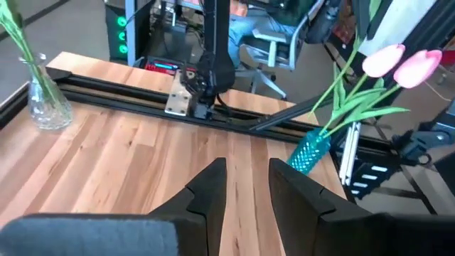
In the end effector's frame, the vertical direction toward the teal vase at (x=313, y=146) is down.
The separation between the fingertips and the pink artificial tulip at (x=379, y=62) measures 28.3 cm.
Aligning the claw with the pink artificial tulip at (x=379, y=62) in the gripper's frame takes 18.4 cm to the right and 3.6 cm up.
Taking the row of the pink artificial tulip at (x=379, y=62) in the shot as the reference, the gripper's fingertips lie below it.
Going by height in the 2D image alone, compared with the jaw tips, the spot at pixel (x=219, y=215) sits lower.
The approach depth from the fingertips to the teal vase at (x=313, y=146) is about 32.2 cm.
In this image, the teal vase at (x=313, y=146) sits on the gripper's right.
